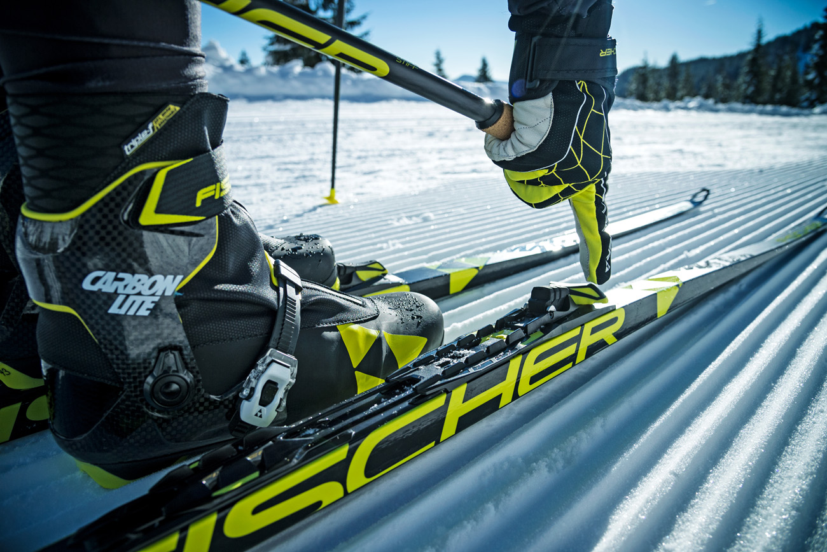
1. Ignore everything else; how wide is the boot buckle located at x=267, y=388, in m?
The boot buckle located at x=267, y=388: about 0.032 m.
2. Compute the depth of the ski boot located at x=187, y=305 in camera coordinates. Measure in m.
It's roughly 0.350 m from the lens.
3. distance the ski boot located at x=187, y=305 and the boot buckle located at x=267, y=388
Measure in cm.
~8.1 cm
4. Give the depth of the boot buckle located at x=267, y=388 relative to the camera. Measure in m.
Its depth is about 0.374 m.
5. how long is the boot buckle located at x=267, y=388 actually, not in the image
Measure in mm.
I'd guess 57 mm.
